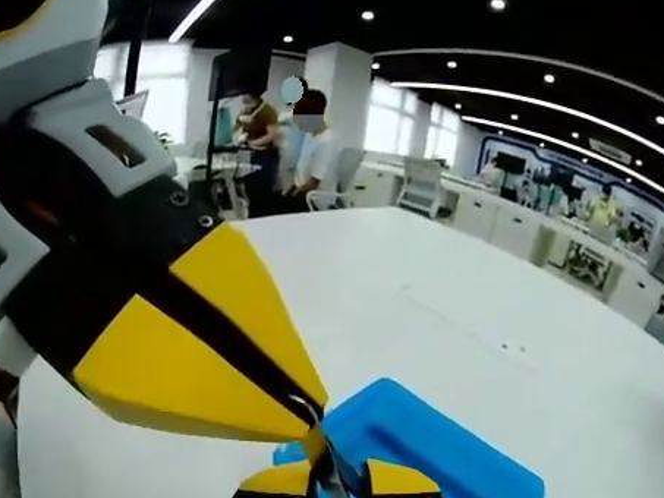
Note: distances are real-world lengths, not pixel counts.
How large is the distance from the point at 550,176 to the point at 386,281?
5.027m

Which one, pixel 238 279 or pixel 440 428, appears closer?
pixel 238 279

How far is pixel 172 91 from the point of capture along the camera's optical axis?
10.558 feet

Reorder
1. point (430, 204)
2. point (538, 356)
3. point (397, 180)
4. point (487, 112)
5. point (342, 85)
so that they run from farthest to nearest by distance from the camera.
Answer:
point (487, 112) → point (342, 85) → point (397, 180) → point (430, 204) → point (538, 356)

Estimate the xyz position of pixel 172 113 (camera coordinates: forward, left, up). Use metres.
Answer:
(3.311, 1.987, 1.822)

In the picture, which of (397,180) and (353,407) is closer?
(353,407)

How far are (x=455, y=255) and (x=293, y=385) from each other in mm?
772

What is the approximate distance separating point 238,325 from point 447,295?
1.734ft

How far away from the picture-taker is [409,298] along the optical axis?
505mm

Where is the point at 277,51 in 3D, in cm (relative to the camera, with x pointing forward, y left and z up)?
(373.3, 75.6, 286.5)

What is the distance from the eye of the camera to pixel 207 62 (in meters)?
3.353

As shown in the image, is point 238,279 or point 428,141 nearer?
point 238,279

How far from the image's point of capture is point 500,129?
16.914ft

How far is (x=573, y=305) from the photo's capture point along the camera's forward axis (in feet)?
1.942

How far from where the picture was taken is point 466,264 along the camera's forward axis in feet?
2.339

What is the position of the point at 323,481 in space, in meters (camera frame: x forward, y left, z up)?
(0.075, 0.003, -0.070)

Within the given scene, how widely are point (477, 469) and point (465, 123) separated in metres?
6.544

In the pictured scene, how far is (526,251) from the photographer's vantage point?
2.119 m

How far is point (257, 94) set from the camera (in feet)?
5.561

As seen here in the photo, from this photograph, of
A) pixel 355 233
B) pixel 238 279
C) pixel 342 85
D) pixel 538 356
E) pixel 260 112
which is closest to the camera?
pixel 238 279

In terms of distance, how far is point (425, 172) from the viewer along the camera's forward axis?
2677 millimetres

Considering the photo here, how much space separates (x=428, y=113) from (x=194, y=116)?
4077 mm

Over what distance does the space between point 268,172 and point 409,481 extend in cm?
244.2
